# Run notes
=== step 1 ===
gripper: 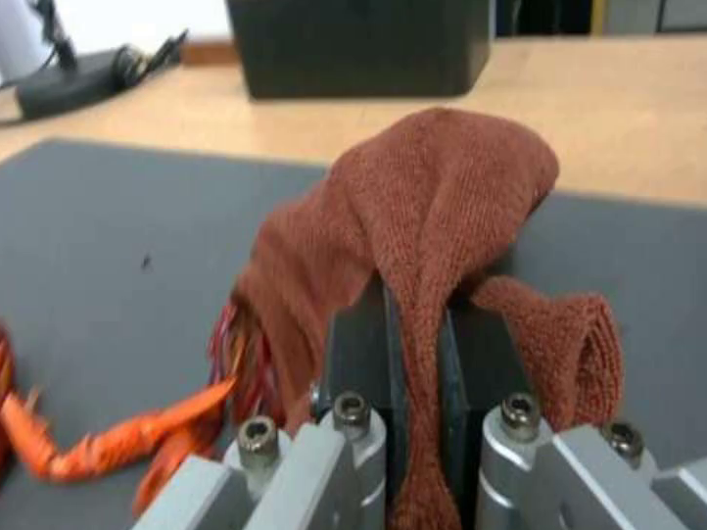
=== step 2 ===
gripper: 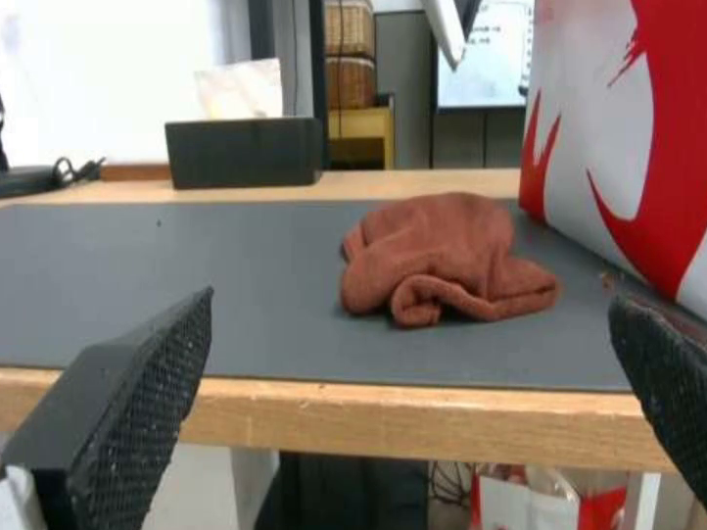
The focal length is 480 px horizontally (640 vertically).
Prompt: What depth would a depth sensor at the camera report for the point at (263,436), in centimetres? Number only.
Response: 27.9

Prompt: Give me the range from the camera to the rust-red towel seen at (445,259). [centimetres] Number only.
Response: 31.8

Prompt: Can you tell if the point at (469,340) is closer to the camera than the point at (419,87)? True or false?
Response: True

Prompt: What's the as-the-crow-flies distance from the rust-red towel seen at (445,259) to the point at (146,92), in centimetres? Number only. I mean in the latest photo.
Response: 95.6

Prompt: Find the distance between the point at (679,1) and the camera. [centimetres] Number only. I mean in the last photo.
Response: 30.2

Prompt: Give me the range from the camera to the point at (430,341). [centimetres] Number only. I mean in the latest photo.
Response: 30.2

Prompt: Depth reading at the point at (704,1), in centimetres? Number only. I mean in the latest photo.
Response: 28.5

